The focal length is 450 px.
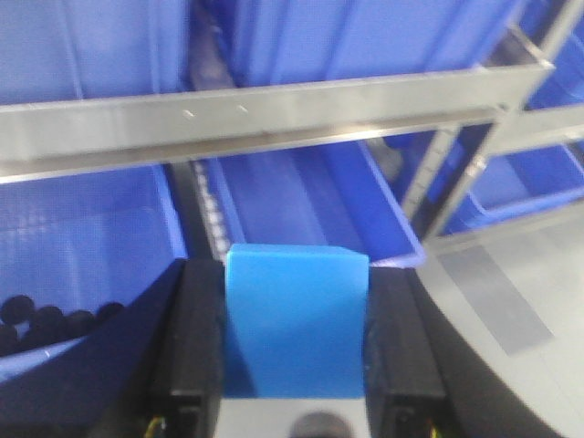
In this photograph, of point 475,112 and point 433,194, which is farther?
point 433,194

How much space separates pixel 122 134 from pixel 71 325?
0.521 m

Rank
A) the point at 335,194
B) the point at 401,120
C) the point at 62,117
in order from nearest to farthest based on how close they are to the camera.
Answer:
the point at 62,117
the point at 401,120
the point at 335,194

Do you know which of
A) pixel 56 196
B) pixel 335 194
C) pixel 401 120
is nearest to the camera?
pixel 401 120

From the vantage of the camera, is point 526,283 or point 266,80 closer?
point 266,80

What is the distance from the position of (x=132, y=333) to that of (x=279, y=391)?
0.049 meters

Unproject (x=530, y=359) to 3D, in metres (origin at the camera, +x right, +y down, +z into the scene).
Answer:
(0.566, 0.370, 1.026)

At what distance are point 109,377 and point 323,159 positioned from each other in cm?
107.7

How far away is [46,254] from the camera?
882 millimetres

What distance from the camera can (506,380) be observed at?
98.6 cm

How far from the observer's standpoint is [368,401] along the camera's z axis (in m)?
0.099

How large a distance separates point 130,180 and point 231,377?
2.705 feet

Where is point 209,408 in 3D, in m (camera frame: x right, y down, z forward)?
(-0.013, 0.037, 0.079)

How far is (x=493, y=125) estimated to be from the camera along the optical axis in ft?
2.825

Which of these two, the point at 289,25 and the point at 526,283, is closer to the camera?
the point at 289,25

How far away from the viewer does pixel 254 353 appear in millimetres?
111

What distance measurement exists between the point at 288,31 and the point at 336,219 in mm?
650

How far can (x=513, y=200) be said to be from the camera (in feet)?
4.304

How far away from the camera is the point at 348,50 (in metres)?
0.503

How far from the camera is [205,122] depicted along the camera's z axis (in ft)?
1.655

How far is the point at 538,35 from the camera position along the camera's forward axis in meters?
0.727

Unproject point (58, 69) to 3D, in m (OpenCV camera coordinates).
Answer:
(-0.196, -0.113, 0.398)

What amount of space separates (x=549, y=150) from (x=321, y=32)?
1091 millimetres
